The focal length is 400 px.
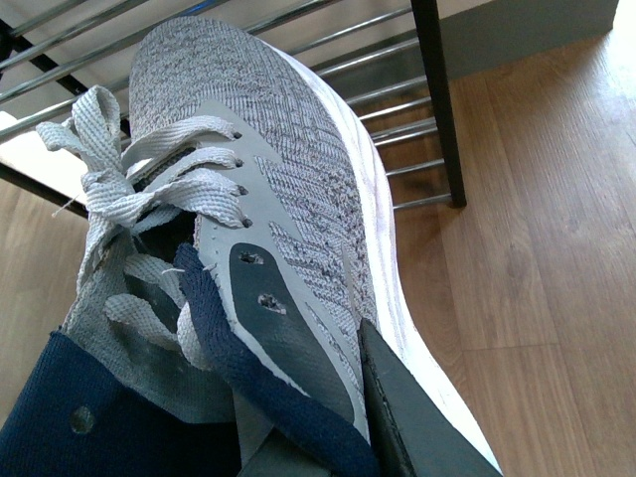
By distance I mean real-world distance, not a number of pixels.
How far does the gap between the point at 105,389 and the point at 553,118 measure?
2.183 ft

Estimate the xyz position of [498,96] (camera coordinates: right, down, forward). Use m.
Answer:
(0.285, -0.232, 0.622)

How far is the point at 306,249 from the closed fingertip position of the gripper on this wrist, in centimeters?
2.4

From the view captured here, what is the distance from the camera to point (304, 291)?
8.4 cm

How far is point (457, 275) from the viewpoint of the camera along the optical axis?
554mm

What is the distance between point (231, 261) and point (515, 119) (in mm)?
643

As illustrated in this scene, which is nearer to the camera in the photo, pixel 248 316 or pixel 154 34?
pixel 248 316

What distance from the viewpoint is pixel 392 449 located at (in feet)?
0.211

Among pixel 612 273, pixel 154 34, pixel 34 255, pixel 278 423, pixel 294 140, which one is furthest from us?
pixel 34 255

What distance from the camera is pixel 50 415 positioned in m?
0.085

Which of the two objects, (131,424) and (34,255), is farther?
(34,255)

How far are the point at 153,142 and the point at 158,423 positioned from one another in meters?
0.076

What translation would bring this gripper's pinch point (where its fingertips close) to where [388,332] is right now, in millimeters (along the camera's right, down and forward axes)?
(12, 3, 13)

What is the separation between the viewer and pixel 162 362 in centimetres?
10.0

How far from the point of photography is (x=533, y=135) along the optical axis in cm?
58.2

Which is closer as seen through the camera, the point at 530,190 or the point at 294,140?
the point at 294,140

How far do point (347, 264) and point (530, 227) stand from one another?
0.522 m

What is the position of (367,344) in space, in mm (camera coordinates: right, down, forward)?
(10, 20, 80)

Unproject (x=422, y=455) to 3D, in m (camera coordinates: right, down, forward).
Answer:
(0.016, 0.032, 0.059)

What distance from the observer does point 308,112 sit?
0.135 meters

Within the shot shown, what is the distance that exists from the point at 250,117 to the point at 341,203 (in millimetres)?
40

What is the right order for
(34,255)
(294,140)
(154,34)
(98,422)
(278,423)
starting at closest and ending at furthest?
(278,423), (98,422), (294,140), (154,34), (34,255)

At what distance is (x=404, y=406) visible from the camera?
0.221 ft

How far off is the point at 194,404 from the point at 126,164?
0.230ft

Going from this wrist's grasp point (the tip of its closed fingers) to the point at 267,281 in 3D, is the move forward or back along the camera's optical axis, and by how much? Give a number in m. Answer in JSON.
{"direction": "back", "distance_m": 0.023}

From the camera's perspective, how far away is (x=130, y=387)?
98 millimetres

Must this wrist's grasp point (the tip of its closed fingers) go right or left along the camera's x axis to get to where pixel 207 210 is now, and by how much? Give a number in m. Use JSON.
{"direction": "left", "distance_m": 0.032}
